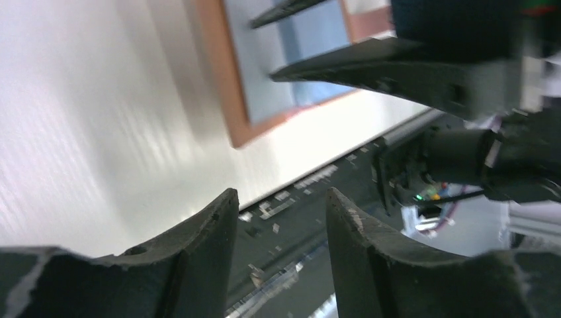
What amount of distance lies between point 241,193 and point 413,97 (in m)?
0.124

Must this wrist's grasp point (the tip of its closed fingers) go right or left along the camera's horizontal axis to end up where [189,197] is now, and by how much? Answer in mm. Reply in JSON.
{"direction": "left", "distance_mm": 57}

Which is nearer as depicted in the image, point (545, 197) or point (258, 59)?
point (258, 59)

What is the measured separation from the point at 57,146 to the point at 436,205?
0.380m

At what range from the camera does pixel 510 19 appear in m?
0.088

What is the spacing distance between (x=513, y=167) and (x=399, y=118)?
0.110 m

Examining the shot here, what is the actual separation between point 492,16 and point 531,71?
0.074ft

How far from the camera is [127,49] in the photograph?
0.149 m

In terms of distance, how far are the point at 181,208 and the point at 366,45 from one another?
5.57 inches

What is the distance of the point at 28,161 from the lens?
128 mm

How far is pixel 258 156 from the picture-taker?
0.204 metres

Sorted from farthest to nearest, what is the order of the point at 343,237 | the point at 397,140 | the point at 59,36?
the point at 397,140
the point at 59,36
the point at 343,237

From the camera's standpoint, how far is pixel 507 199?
0.263 m

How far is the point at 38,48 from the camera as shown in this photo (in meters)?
0.128

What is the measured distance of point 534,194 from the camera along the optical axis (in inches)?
9.35

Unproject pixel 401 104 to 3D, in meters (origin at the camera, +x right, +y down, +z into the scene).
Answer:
(0.126, -0.060, 0.310)

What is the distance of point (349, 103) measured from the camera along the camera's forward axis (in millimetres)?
258

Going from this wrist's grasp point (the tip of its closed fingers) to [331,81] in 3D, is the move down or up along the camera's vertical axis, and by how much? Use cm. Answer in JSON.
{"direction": "up", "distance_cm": 6.0}

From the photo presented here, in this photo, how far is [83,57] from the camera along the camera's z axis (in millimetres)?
138

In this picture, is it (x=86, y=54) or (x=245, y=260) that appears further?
(x=245, y=260)

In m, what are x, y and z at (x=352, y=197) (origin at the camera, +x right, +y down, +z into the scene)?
(0.063, 0.035, 0.268)

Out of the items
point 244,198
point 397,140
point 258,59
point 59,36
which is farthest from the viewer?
point 397,140

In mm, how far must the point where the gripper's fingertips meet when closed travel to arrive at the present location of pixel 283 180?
70

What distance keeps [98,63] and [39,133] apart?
0.043 m

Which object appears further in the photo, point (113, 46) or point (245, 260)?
point (245, 260)

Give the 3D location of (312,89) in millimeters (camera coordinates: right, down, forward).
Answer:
(20, -52, 211)

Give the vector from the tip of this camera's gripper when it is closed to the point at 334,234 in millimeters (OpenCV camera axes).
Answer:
(24, 14, -24)
